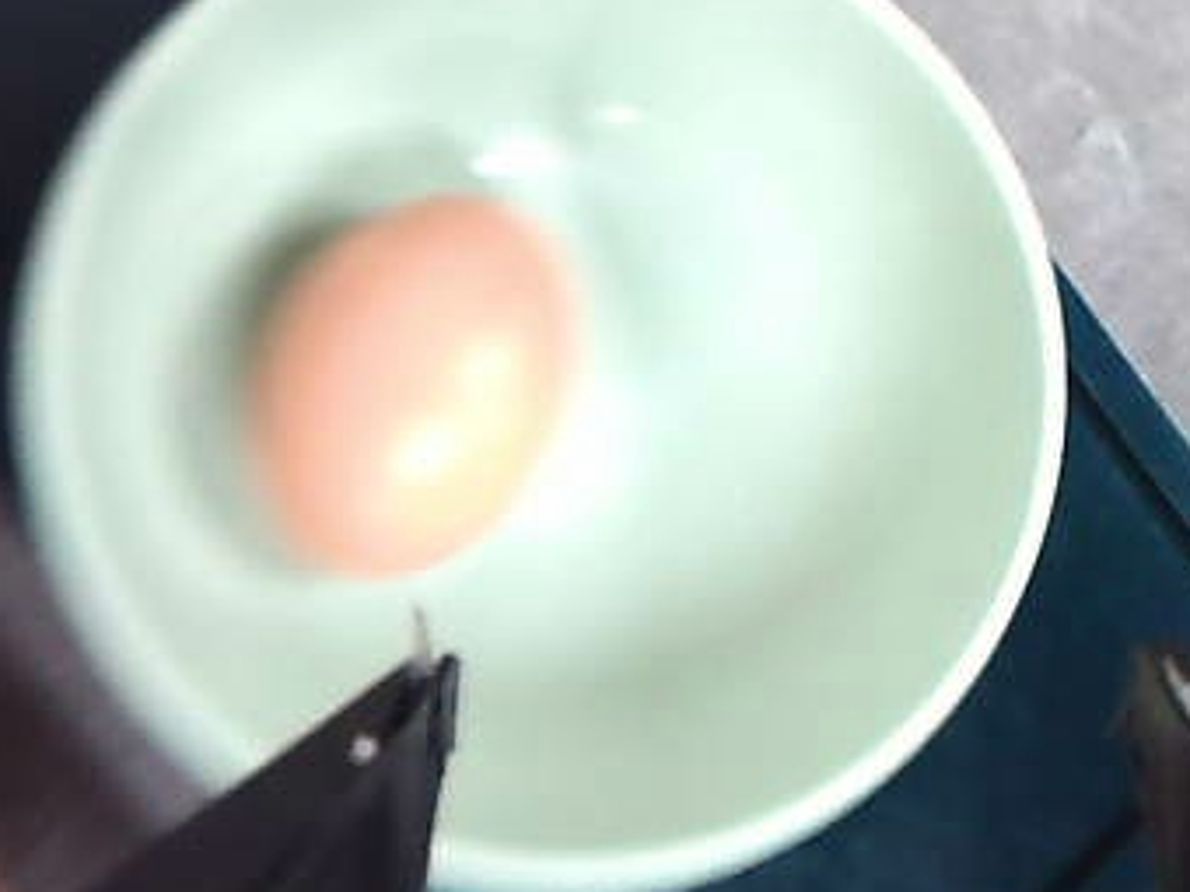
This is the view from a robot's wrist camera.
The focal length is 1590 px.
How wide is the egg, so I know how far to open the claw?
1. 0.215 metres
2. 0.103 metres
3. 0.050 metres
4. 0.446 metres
3.
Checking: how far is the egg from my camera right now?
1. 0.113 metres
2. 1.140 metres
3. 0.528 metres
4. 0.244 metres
4.
